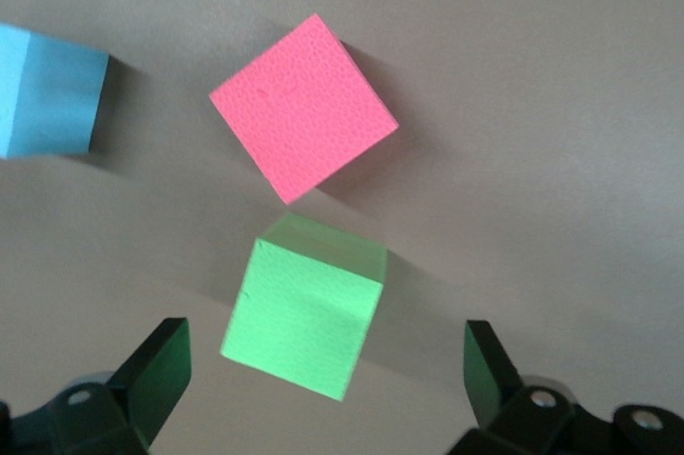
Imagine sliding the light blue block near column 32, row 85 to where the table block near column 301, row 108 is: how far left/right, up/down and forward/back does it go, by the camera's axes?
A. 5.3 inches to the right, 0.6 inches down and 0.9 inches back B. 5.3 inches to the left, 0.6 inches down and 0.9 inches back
A
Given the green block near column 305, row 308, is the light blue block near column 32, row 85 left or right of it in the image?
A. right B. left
B
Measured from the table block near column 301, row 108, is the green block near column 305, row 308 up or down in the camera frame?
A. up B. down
B
